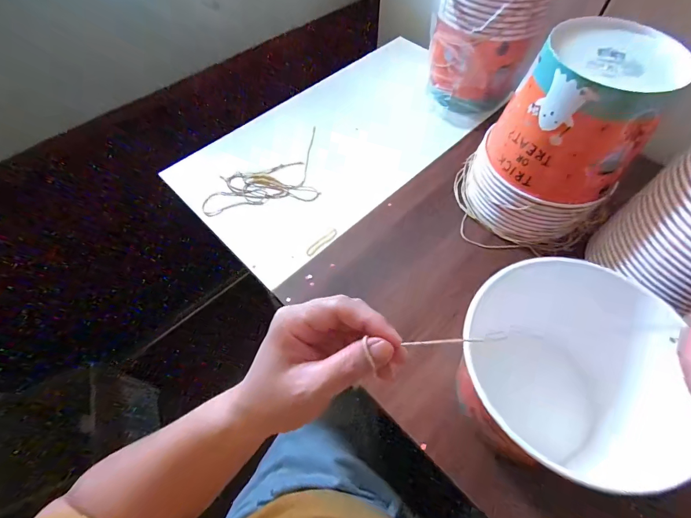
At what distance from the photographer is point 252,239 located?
0.46 metres

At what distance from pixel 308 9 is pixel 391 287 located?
0.68 meters

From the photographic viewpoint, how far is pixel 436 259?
45.2 centimetres

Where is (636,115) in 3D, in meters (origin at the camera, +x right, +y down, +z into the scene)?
(0.271, -0.134, 0.317)

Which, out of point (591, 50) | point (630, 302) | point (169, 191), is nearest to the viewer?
point (630, 302)

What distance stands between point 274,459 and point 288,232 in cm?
34.9

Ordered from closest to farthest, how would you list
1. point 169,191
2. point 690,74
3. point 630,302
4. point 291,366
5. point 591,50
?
point 291,366 → point 630,302 → point 690,74 → point 591,50 → point 169,191

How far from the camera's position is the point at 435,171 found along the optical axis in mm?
533

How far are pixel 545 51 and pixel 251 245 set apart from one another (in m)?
0.40

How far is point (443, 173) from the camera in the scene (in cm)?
53.1

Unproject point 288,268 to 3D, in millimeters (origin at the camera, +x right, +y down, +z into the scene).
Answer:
(-74, 12, 445)

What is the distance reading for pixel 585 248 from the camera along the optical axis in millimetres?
464

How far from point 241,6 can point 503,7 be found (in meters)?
0.48

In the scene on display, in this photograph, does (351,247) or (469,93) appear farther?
(469,93)

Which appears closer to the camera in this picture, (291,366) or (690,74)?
(291,366)

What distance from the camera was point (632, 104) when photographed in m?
0.31

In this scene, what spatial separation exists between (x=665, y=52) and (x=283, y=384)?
454 millimetres

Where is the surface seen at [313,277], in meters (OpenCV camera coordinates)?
(-0.040, 0.024, 0.437)

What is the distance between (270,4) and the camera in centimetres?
69.1

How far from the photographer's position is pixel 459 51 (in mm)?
523

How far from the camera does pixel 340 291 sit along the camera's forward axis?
16.84 inches

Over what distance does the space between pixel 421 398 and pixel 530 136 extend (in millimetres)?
310
